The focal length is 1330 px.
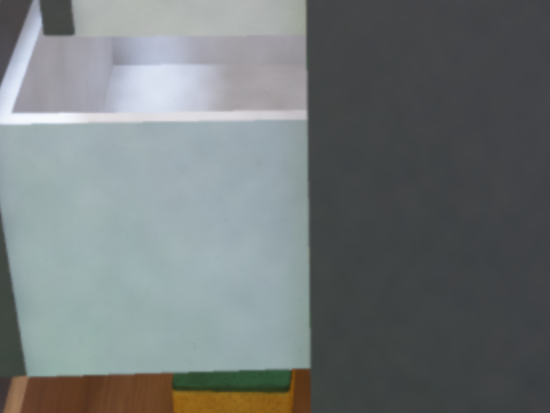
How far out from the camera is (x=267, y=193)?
1.874 ft

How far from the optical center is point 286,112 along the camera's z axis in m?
0.558

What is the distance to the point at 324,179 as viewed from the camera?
55.6 cm

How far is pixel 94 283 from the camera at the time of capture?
59.5 cm

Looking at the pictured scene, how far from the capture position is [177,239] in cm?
58.4
